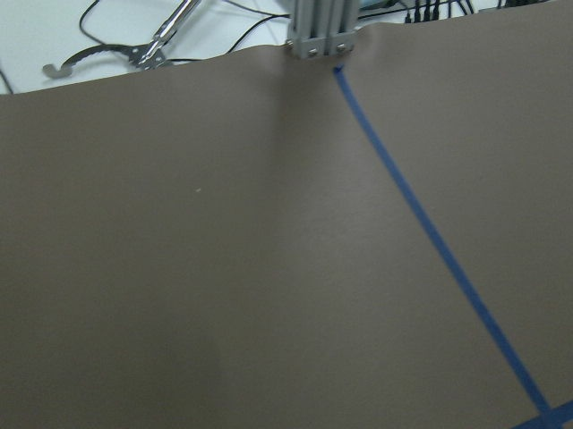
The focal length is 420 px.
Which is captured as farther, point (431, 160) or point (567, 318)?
point (431, 160)

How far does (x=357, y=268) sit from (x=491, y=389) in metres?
0.121

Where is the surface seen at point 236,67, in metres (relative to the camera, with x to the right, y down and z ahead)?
(-0.047, -0.141, 0.393)

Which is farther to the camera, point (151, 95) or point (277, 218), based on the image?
point (151, 95)

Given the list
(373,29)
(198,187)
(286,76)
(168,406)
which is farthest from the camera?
(373,29)

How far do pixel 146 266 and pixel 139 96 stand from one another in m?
0.161

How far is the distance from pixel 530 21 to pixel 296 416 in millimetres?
470

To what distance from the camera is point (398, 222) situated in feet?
1.096

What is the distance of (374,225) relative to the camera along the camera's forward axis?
33.1cm

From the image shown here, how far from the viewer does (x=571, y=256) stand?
334 mm

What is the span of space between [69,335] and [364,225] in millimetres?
226

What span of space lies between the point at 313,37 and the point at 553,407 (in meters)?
0.360

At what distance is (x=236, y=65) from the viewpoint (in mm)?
394

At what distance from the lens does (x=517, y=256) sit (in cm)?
33.0

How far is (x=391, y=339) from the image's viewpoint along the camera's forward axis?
0.293 meters

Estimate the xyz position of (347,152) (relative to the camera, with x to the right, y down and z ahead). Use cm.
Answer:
(5.3, -5.6, 36.0)

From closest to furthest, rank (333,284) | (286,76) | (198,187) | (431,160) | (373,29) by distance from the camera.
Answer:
(333,284) → (198,187) → (431,160) → (286,76) → (373,29)

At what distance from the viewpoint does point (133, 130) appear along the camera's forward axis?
0.353 m

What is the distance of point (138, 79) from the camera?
14.88 inches

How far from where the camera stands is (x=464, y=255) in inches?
12.84

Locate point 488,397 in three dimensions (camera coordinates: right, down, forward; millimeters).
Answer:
(137, 123, 282)

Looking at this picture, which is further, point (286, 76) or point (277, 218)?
point (286, 76)

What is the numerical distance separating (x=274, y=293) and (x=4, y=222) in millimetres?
208
